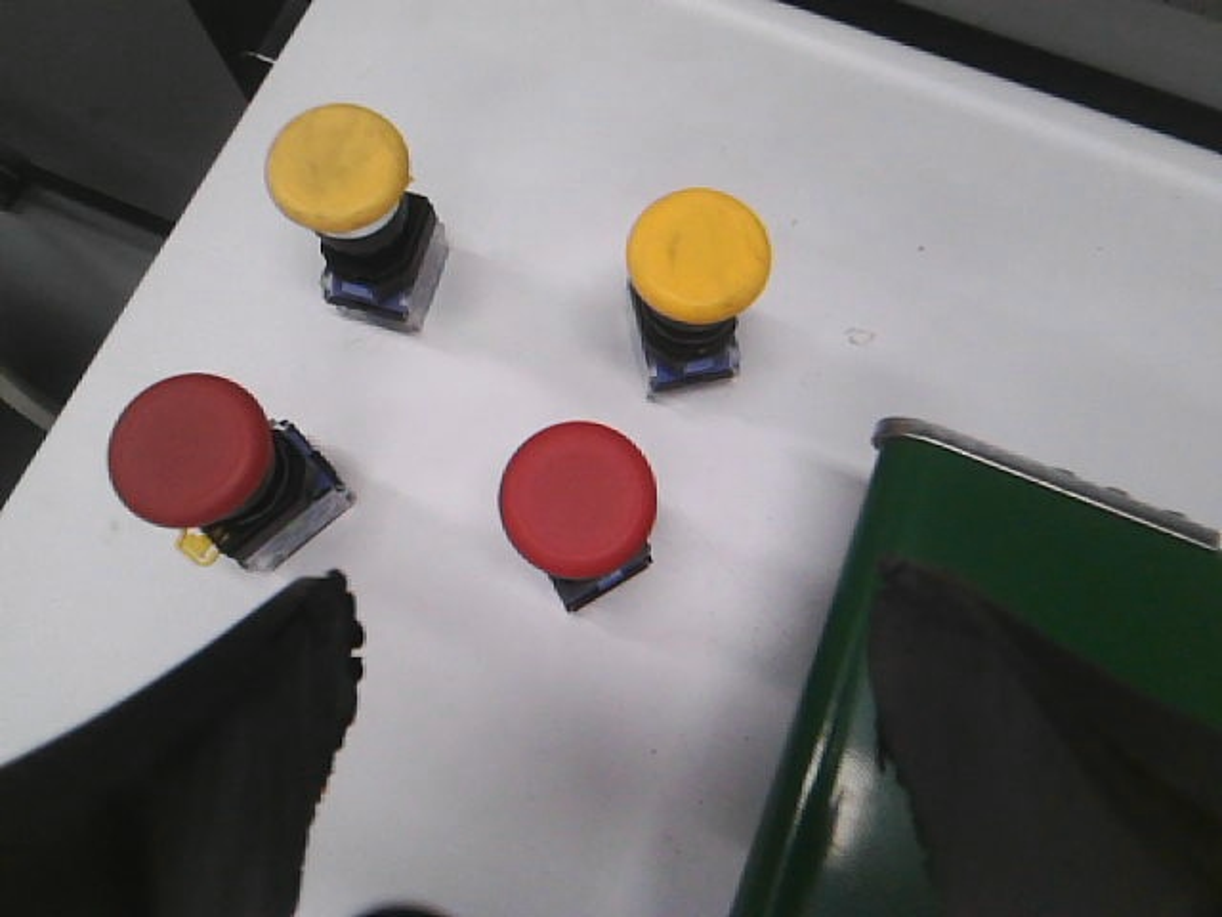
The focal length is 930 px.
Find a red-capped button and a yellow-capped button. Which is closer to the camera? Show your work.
Red-capped button: at (193, 459), depth ≈ 22.5 cm
Yellow-capped button: at (337, 161), depth ≈ 24.8 cm
Compare the depths: 22.5 < 24.8
Closer: red-capped button
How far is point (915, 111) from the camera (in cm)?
34.3
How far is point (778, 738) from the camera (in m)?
0.279
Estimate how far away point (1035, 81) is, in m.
0.347
